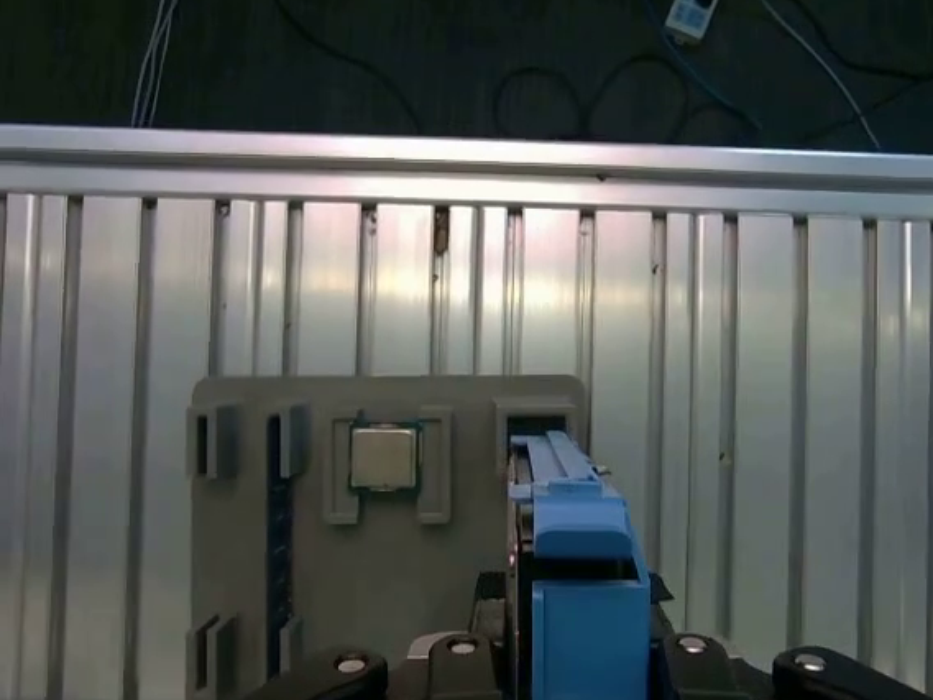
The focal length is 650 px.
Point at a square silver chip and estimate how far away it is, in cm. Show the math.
Location: (381, 459)
Edges: (350, 457), (418, 457)
Apparent span = 418 - 350 = 68 px
Physical span ≈ 3.4 cm
Distance from the camera = focal length × physical span / apparent span = 650 × 3.4 / 68 = 32.5 cm
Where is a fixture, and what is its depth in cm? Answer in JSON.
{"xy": [248, 607], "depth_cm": 33.9}
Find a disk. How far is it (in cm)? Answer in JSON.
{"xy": [579, 572], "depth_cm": 12.0}
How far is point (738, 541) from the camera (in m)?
0.36
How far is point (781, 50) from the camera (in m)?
1.23
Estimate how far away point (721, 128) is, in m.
1.22
